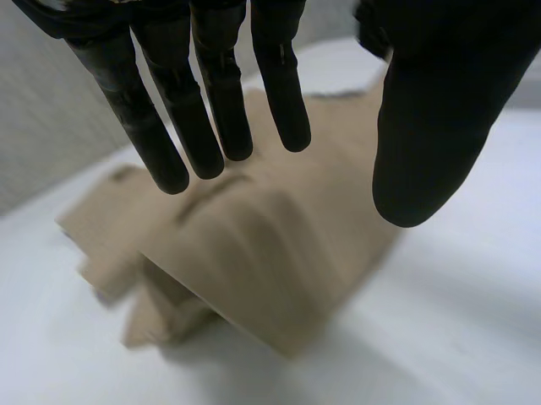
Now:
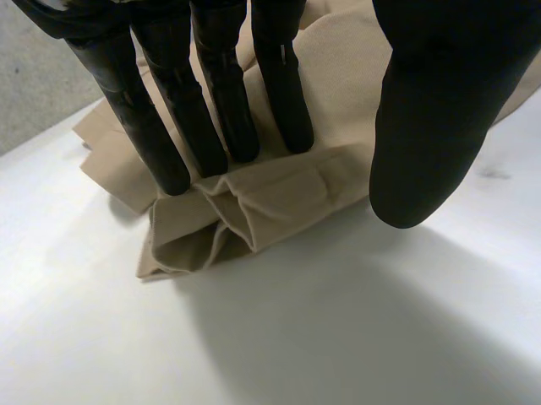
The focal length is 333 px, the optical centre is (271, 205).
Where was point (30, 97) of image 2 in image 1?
[7, 179]
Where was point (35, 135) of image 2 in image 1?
[8, 212]
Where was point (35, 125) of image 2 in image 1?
[9, 203]
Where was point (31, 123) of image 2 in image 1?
[6, 202]
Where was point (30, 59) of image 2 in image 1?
[11, 148]
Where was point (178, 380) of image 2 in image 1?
out of view
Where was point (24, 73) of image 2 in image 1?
[3, 160]
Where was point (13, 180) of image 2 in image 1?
out of view
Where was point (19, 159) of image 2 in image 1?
out of view
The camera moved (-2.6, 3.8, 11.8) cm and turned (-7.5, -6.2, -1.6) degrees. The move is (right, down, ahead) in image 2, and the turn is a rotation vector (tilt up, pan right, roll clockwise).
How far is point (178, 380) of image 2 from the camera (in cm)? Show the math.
In image 1: out of view, so can't triangulate
Estimated depth ≈ 16.5 cm
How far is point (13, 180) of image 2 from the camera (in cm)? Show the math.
In image 1: out of view, so can't triangulate
Estimated depth ≈ 38.3 cm
